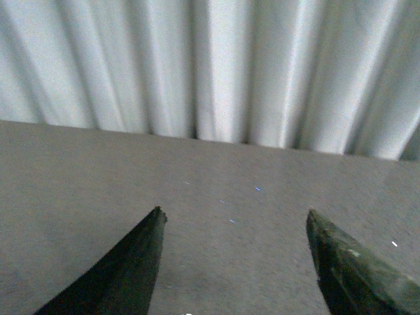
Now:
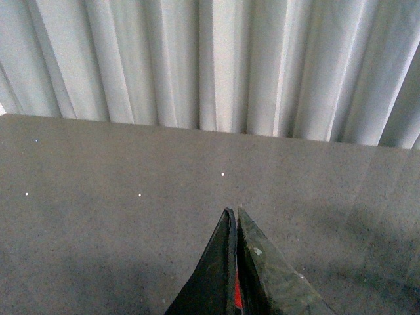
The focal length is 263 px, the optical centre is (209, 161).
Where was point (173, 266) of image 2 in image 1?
out of view
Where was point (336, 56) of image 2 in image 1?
[357, 60]
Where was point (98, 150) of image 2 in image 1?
[81, 166]
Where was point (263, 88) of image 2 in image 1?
[269, 95]
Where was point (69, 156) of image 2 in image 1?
[49, 174]
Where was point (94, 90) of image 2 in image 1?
[77, 95]
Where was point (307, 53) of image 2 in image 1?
[321, 55]
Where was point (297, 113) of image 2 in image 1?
[307, 122]
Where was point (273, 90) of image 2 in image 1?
[281, 98]
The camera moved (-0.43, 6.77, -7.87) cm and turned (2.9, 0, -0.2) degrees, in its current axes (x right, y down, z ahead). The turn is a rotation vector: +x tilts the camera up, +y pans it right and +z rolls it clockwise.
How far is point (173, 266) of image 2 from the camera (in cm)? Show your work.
Same point in image 1: out of view, so can't triangulate
Depth ≈ 36.4 cm
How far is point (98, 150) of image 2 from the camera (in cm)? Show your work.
Same point in image 1: (81, 166)
Lens distortion: small
With the camera's turn undone = (81, 166) rotated by (-2.9, 0, 0.2) degrees = (81, 179)
Shift in y = 179 - 150 = 29 px
Pixels from centre = 179 - 161 = 18 px
Depth = (focal length × move down - pixels from centre × move ahead) / shift = (263 × 6.77 - 18 × (-7.87)) / 29 = (1780.51 - (-141.66)) / 29 = 1922.17 / 29 = 66.3 cm
